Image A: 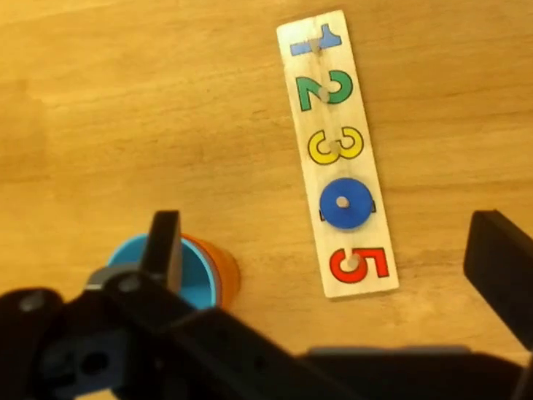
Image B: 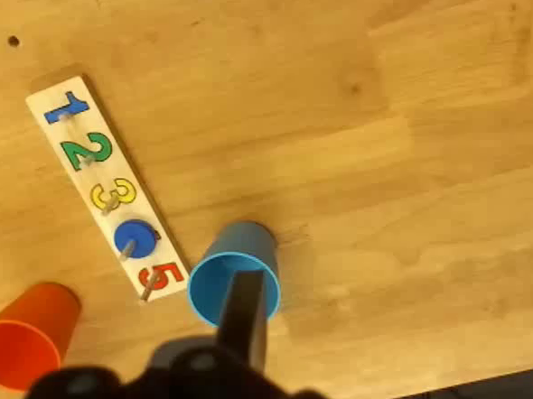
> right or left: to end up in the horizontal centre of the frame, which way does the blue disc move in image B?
right
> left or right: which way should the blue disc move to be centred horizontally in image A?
left
